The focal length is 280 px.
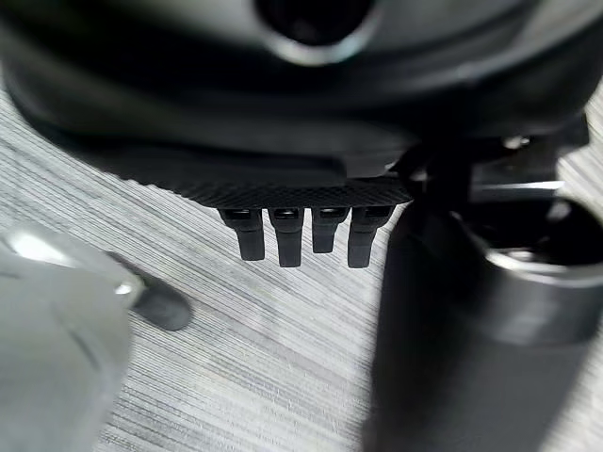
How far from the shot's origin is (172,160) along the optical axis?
0.063 m

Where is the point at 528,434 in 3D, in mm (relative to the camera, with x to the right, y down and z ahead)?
(47, 43, 62)

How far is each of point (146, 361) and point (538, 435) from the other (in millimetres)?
561

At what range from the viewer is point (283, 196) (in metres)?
0.090

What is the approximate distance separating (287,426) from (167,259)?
15.40 inches

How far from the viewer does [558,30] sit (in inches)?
1.53

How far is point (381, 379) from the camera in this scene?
0.071 metres

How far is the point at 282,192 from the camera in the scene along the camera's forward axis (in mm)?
86

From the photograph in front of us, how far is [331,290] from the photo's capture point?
1.983 feet

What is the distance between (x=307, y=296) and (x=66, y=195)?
1.489ft

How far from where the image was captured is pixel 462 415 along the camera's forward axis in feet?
0.199

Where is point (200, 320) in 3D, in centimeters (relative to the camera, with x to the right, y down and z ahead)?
(-20.6, 15.0, 51.3)

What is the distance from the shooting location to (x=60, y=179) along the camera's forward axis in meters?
0.472

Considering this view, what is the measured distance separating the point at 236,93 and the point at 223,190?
3.6cm

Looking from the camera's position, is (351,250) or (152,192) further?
(152,192)

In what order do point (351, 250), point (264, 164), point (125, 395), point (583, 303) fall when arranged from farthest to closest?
point (125, 395), point (351, 250), point (264, 164), point (583, 303)

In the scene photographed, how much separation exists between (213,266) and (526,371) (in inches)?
20.85

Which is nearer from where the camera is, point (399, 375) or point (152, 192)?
point (399, 375)

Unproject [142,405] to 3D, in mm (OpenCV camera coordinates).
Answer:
(-289, 282, 478)

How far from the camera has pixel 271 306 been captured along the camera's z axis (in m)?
0.558

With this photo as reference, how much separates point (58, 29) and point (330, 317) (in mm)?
596

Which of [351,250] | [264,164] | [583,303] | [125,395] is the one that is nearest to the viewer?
[583,303]
